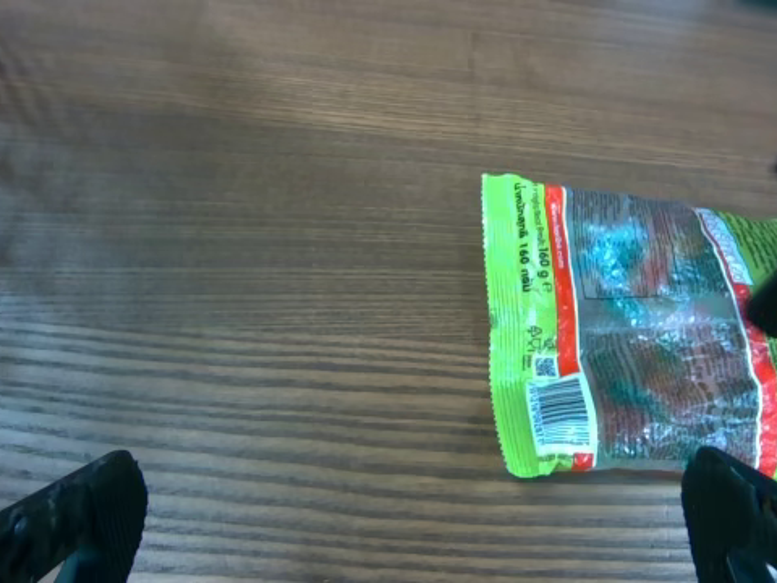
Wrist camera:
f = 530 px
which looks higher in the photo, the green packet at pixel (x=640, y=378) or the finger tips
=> the green packet at pixel (x=640, y=378)
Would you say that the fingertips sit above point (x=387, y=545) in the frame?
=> yes
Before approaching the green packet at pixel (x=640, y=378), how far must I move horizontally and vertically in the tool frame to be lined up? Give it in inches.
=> right: 3.4 in, down: 1.9 in
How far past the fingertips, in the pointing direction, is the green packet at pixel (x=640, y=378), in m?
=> about 0.098 m
